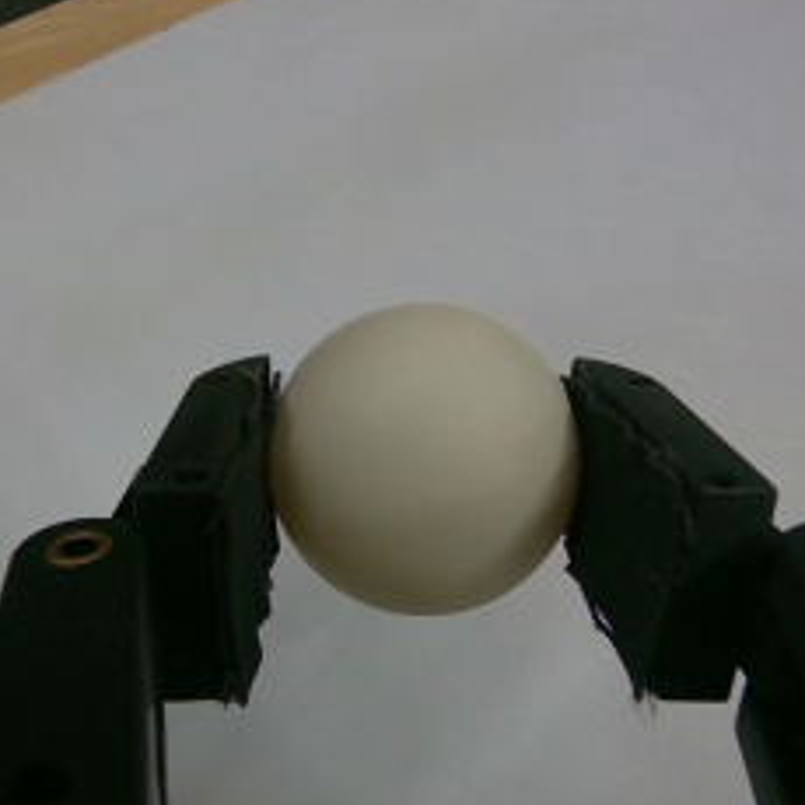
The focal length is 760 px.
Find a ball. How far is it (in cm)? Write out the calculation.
Pixel: (425, 428)
Endpoints: (271, 460), (575, 460)
Size in pixels = 575 - 271 = 304 px
Physical size ≈ 3.3 cm
Distance from the camera = focal length * physical size / size in pixels = 760 * 3.3 / 304 = 8.2 cm
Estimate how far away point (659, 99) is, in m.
0.347
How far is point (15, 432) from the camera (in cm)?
24.8
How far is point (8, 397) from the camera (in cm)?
25.5
